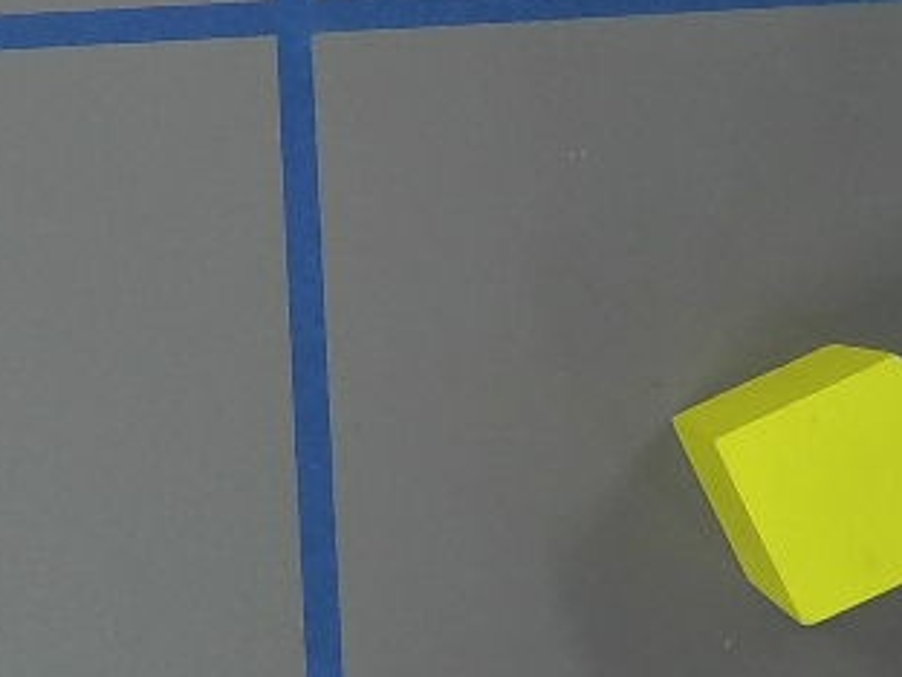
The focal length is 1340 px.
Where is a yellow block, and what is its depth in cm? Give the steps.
Pixel: (834, 487)
Endpoints: (779, 369), (883, 588)
Size in the image = √((883 - 779)² + (588 - 369)²) = 242 px
Actual size ≈ 6.0 cm
Depth = focal length · actual size / size in the image = 1340 · 6.0 / 242 = 33.2 cm
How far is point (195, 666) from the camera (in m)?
0.369
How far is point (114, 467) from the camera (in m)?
0.373
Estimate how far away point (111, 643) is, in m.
0.370
